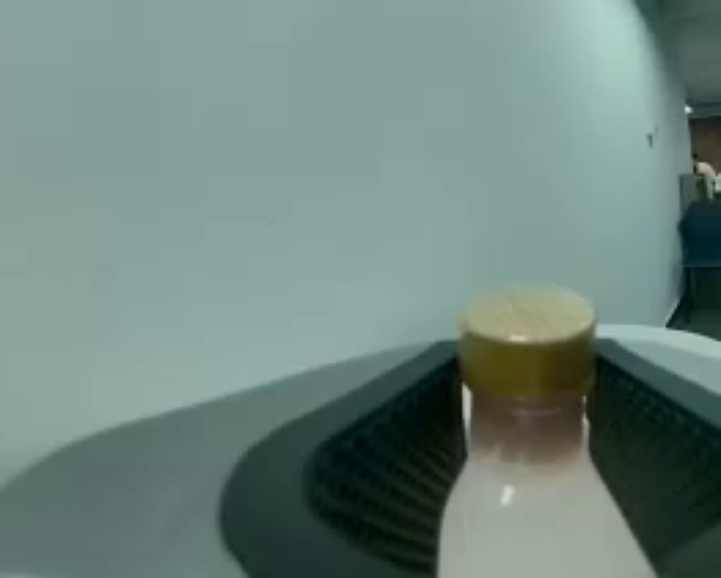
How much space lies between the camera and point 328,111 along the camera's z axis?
2.002 ft

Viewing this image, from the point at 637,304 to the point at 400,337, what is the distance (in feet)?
4.766

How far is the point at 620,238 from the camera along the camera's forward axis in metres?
1.460

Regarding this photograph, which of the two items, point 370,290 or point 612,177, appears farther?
point 612,177

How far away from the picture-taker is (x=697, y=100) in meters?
2.821

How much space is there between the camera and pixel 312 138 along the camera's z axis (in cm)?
60.3

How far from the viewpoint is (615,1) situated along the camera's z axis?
1327 millimetres

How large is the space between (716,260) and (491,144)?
7.216 feet

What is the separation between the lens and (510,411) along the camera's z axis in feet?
0.327

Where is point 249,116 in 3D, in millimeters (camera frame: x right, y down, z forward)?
(-157, -214, 541)

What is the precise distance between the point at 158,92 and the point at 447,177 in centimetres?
52.4

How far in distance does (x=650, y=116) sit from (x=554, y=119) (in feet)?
4.169

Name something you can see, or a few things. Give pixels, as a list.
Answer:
- bottle (526, 543)

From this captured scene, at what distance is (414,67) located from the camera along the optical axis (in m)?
0.692

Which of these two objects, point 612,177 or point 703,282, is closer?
point 612,177

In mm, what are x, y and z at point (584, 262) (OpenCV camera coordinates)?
(710, -50, 1239)

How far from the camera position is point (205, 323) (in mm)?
557

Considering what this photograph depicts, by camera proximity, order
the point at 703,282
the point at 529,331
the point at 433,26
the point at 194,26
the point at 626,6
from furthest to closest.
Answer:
the point at 703,282, the point at 626,6, the point at 433,26, the point at 194,26, the point at 529,331
